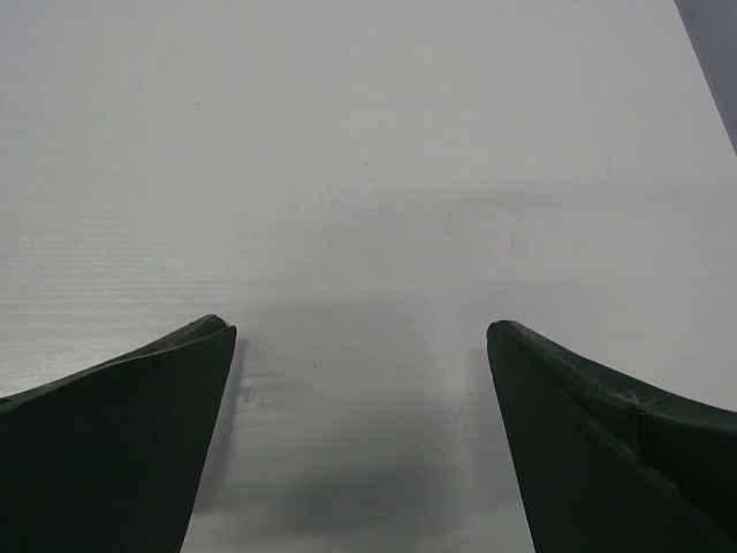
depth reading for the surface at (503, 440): 17 centimetres
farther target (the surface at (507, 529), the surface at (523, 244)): the surface at (523, 244)
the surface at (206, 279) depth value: 17 centimetres
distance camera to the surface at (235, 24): 22 centimetres
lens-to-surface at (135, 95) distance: 19 centimetres
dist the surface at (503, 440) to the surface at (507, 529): 3 centimetres
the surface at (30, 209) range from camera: 17 centimetres
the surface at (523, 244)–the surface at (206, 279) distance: 14 centimetres
